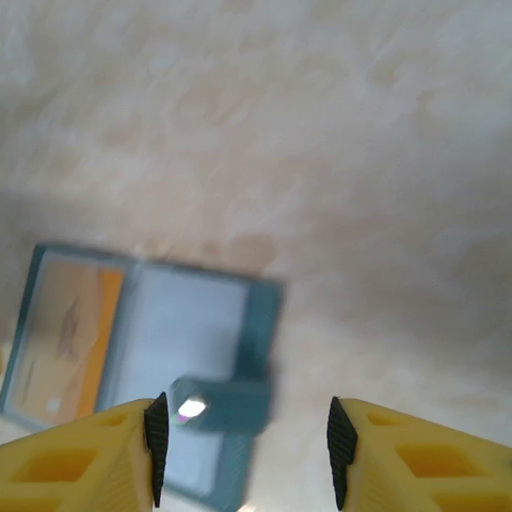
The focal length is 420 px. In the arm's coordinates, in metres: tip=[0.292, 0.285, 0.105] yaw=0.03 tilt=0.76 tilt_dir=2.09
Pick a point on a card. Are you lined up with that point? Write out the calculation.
Card: at (63, 331)
Going straight down, the gripper lands at: (336, 384)
Error right in the image ≈ -0.143 m
Error up in the image ≈ 0.024 m
Image right, in the arm's axes = (cos(yaw), sin(yaw)) = (cos(0.03), sin(0.03)) = (1.000, 0.030)
Image up, in the arm's axes = (-sin(yaw), cos(yaw)) = (-0.030, 1.000)
Move = error right × image right + error up × image up = -0.143 × (1.000, 0.030) + 0.024 × (-0.030, 1.000) = (-0.144, 0.020) m
New position = tip + move = (0.292, 0.285) + (-0.144, 0.020) = (0.148, 0.305) m
Length of the move = √((-0.144)² + 0.020²) = 0.145 m
Lined up (within 0.02 m)? 0.145 ≥ 0.02, so no
